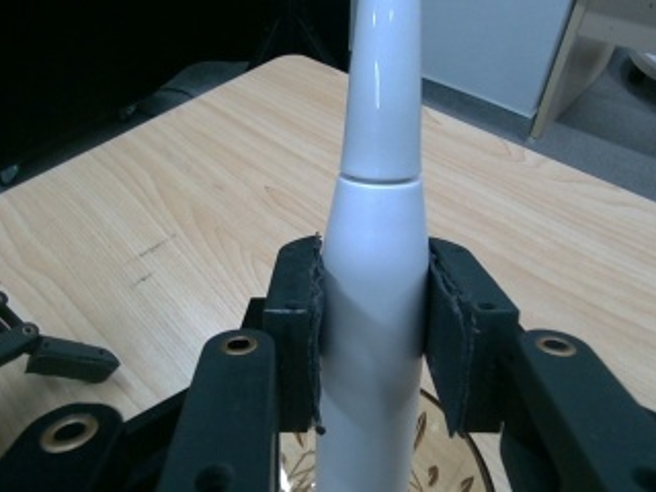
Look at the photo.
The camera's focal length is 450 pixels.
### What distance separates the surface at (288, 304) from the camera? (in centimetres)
7.6 centimetres

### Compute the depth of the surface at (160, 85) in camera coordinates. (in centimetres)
150.8 centimetres

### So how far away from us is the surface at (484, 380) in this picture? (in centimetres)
7.4 centimetres

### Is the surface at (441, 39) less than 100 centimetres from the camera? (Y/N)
N

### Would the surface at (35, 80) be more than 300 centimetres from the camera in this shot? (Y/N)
N

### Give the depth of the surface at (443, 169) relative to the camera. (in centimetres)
36.4 centimetres

